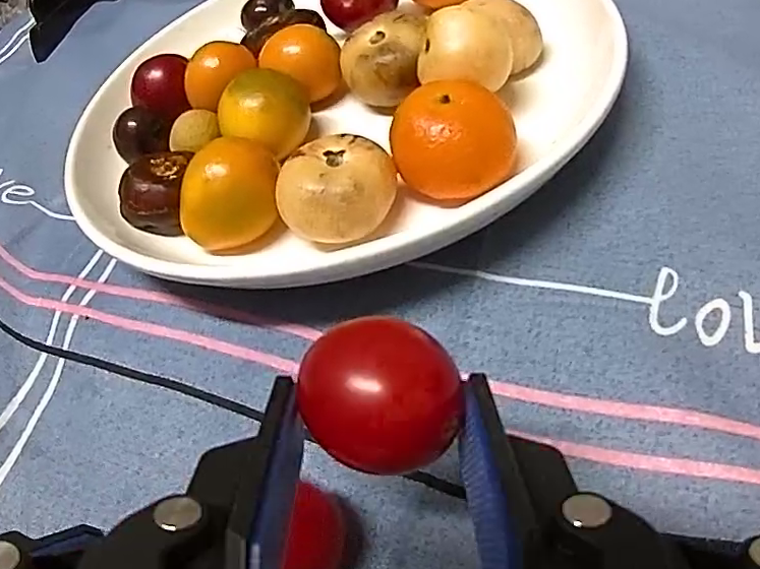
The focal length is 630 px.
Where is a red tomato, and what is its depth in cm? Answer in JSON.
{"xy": [378, 387], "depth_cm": 10.3}
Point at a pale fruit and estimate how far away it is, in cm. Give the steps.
Location: (469, 48)
Edges: (424, 42), (511, 51)
Span in the image = sqrt((511 - 424)^2 + (51 - 42)^2) = 87 px
Actual span: about 3.3 cm
Distance from the camera = focal length * actual span / span in the image = 630 * 3.3 / 87 = 23.9 cm
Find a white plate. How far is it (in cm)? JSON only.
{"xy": [576, 43], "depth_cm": 25.3}
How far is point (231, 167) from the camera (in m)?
0.209
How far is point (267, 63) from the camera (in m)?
0.269
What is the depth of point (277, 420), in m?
0.102
